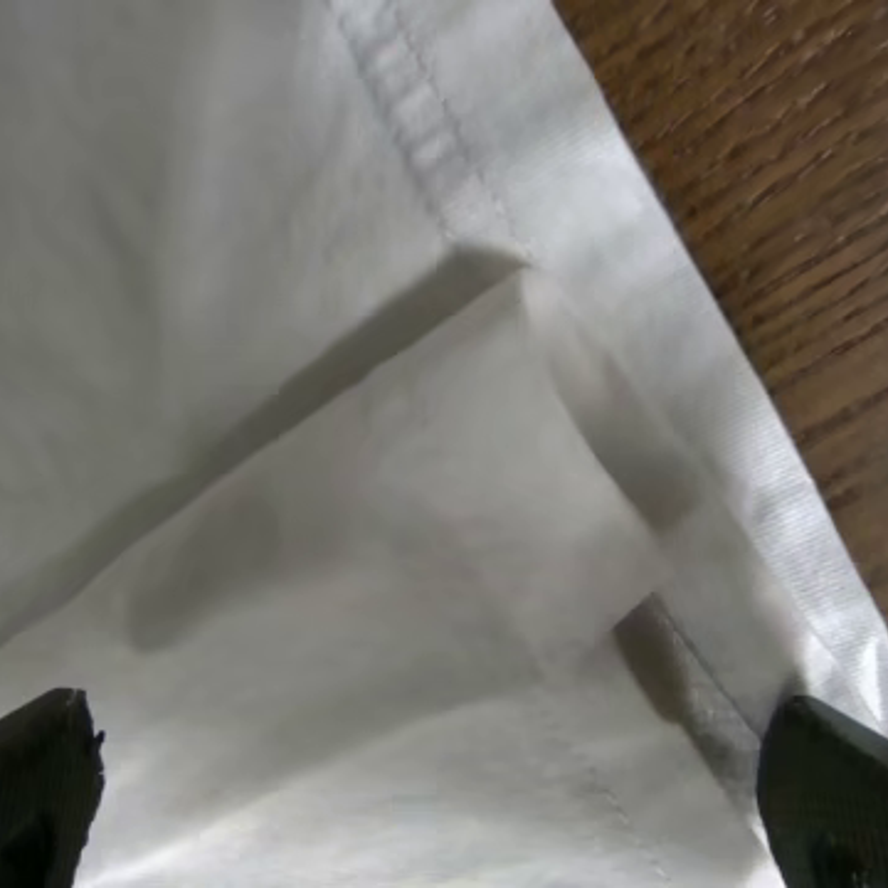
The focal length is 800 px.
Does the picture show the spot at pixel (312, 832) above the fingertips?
No
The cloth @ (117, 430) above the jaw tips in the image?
Yes
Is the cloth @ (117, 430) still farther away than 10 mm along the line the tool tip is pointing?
Yes
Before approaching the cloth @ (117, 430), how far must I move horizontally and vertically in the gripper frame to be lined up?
Left: 44 mm / up: 25 mm
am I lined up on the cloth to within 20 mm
No
